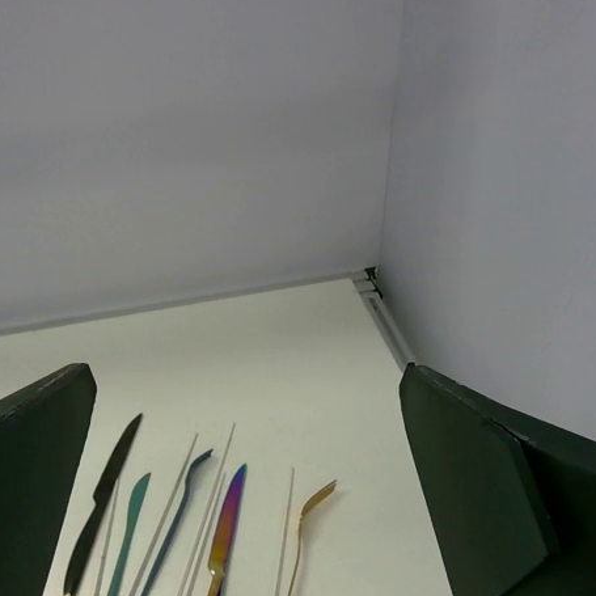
> For someone behind the camera facing the same way, is the thin white stick at pixel (138, 579) on their left-hand side?
yes
> Assuming grippers parked at each side edge of the image and the closer one picks things up, will the left gripper pick up the thin white stick at pixel (138, 579)?
yes
